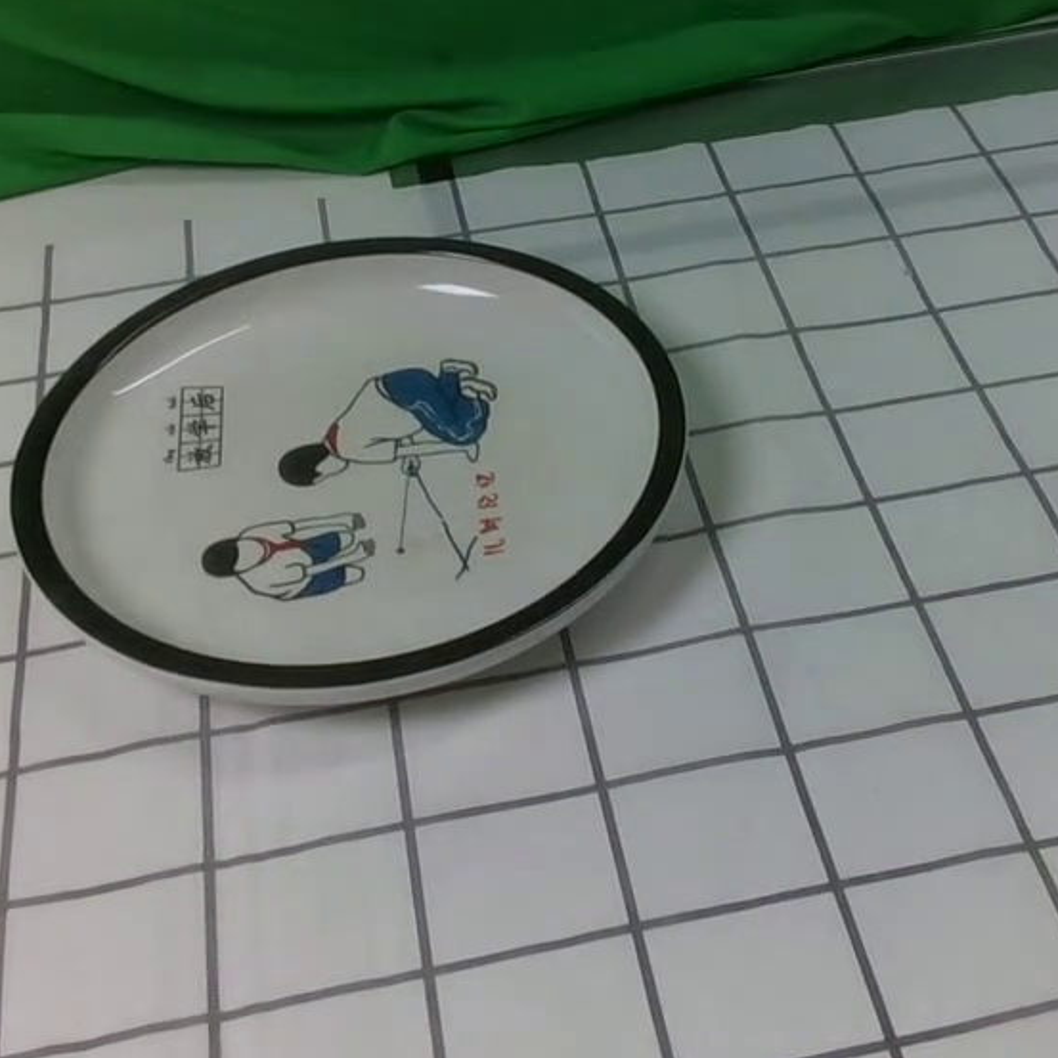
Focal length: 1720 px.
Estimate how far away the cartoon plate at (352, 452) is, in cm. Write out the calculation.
Actual span ≈ 18.3 cm
Edges: (27, 565), (674, 380)
Apparent span = √((674 - 27)² + (565 - 380)²) = 673 px
Depth = focal length · actual span / apparent span = 1720 · 18.3 / 673 = 46.8 cm
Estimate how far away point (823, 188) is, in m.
0.609
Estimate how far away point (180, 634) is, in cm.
45.4
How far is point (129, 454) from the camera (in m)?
0.508
